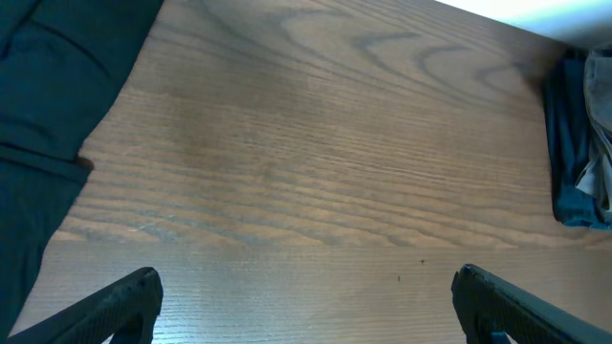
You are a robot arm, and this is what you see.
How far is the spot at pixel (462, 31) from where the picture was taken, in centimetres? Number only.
46.1
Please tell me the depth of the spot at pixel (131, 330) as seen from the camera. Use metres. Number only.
0.082
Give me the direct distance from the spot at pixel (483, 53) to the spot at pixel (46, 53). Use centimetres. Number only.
54.0
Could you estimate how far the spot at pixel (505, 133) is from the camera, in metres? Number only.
0.456
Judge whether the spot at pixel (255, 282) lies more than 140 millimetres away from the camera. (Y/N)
Y
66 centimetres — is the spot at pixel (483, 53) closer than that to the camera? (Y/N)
Y
